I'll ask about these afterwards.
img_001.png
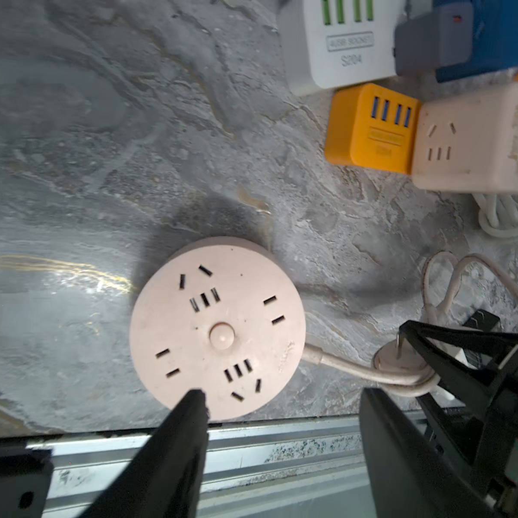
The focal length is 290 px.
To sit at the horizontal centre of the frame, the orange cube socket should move left.
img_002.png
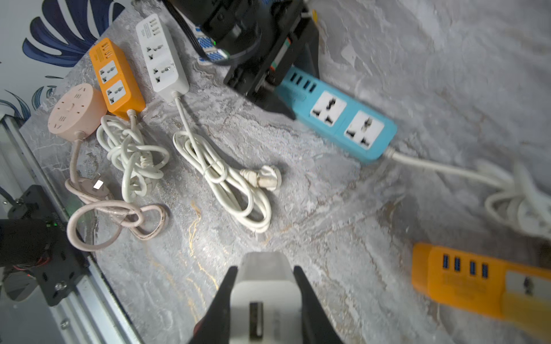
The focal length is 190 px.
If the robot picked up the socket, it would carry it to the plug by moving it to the left in the frame.
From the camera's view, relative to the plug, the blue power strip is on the right.
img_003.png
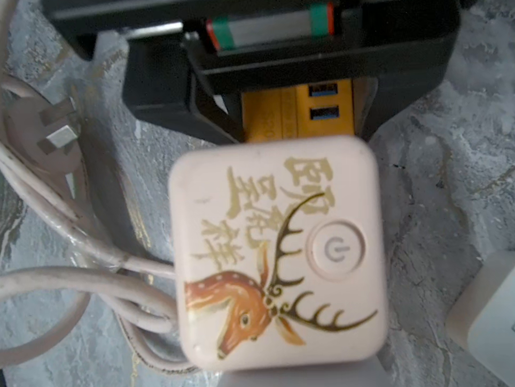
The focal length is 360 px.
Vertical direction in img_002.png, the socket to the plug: up.
